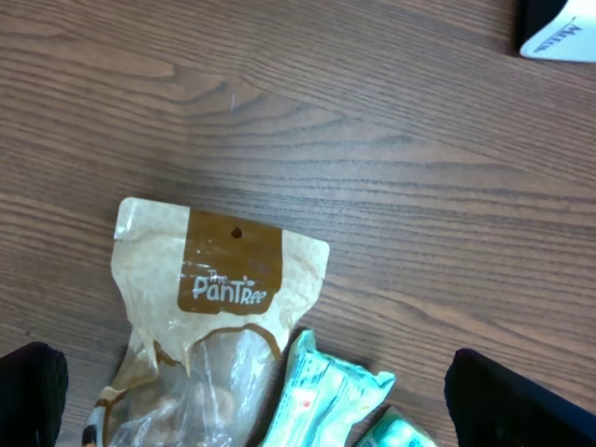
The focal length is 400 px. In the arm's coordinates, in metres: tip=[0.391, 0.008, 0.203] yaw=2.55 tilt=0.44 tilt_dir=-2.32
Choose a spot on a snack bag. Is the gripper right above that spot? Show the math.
Snack bag: at (219, 275)
Spot straight below the gripper: (231, 273)
Error right in the image ≈ -0.008 m
Error up in the image ≈ -0.001 m
Image right, in the arm's axes = (cos(yaw), sin(yaw)) = (cos(2.55), sin(2.55)) = (-0.830, 0.558)
Image up, in the arm's axes = (-sin(yaw), cos(yaw)) = (-0.558, -0.830)
Move = error right * image right + error up * image up = -0.008 * (-0.830, 0.558) + (-0.001) * (-0.558, -0.830) = (0.007, -0.004) m
Goal = tip + move = (0.391, 0.008) + (0.007, -0.004) = (0.398, 0.004) m
Length of the move = sqrt(0.007^2 + (-0.004)^2) = 0.008 m
Lined up (within 0.02 m)? 0.008 < 0.02, so yes
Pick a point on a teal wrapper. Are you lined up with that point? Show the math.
Teal wrapper: at (332, 392)
Spot straight below the gripper: (231, 273)
Error right in the image ≈ 0.070 m
Error up in the image ≈ -0.085 m
Image right, in the arm's axes = (cos(yaw), sin(yaw)) = (cos(2.55), sin(2.55)) = (-0.830, 0.558)
Image up, in the arm's axes = (-sin(yaw), cos(yaw)) = (-0.558, -0.830)
Move = error right * image right + error up * image up = 0.070 * (-0.830, 0.558) + (-0.085) * (-0.558, -0.830) = (-0.011, 0.110) m
Goal = tip + move = (0.391, 0.008) + (-0.011, 0.110) = (0.380, 0.118) m
Length of the move = sqrt((-0.011)^2 + 0.110^2) = 0.111 m
Lined up (within 0.02 m)? 0.111 >= 0.02, so no
